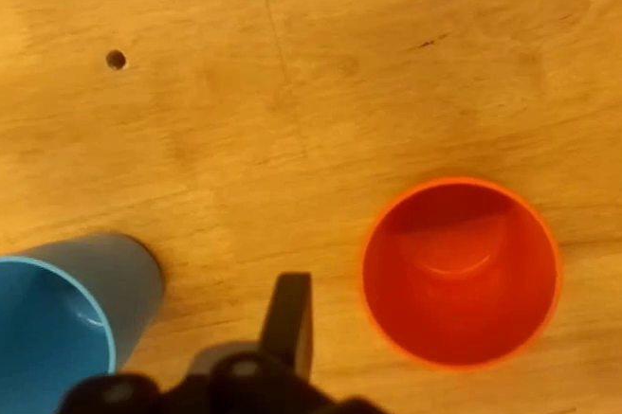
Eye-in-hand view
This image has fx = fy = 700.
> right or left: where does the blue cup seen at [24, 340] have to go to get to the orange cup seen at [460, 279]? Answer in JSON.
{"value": "right"}
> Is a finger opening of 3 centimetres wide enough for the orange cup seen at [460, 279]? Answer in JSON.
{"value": false}
